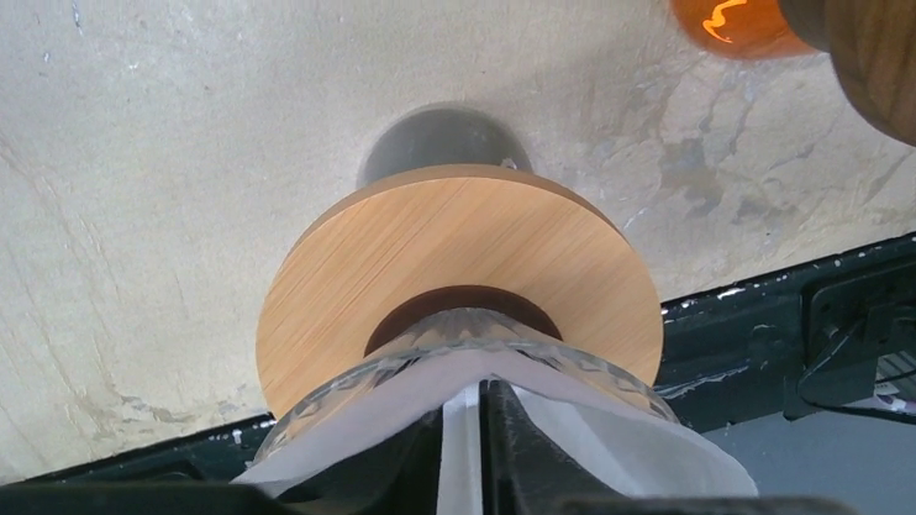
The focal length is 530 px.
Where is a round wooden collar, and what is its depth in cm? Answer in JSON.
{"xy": [453, 225], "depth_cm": 13.3}
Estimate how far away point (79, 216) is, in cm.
26.3
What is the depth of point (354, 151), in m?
0.26
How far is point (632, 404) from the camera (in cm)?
9.0
